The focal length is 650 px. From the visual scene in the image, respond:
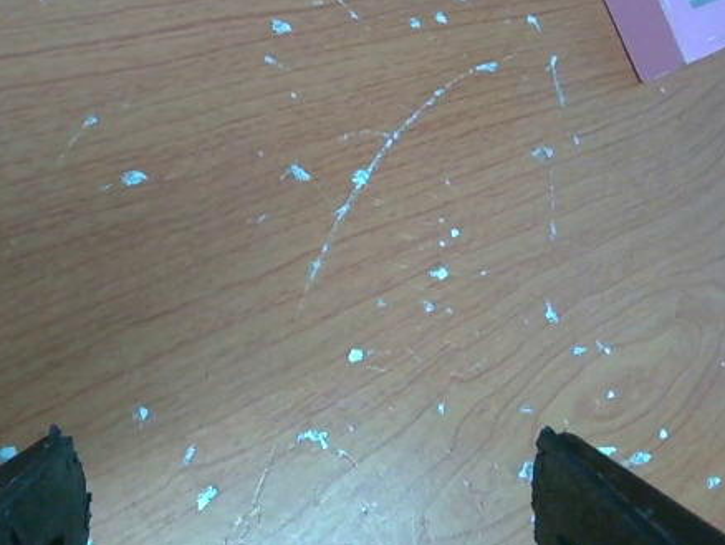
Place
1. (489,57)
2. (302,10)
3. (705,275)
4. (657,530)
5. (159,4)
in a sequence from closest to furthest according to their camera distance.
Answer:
(657,530) < (159,4) < (302,10) < (489,57) < (705,275)

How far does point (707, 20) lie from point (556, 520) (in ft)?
0.840

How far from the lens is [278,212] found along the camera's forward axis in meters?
0.184

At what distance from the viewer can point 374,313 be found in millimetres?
197

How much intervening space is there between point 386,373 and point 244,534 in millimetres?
60

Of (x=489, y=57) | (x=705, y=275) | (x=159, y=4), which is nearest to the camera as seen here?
(x=159, y=4)

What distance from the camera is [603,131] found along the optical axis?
10.32 inches

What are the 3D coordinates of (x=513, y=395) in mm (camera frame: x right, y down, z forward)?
(49, 40, 220)

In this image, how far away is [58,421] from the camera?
0.147 meters

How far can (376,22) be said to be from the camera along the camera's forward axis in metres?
0.212

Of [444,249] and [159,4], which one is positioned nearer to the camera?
[159,4]

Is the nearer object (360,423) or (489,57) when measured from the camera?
(360,423)

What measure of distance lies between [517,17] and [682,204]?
0.107 m

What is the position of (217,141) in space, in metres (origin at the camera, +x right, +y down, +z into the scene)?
(-0.041, -0.037, 0.177)

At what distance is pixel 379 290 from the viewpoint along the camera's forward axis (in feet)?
0.651

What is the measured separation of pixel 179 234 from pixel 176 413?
0.151 feet

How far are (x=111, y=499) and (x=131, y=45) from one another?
4.60 inches

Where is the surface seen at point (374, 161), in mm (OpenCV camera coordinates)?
(4, -35, 204)

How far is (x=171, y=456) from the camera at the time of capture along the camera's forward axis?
160 mm

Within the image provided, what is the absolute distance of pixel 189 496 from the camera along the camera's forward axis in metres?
0.161

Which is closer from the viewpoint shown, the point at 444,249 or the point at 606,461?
the point at 606,461

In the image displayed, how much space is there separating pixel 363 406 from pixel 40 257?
9.7 cm

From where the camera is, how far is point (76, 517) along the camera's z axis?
0.299ft
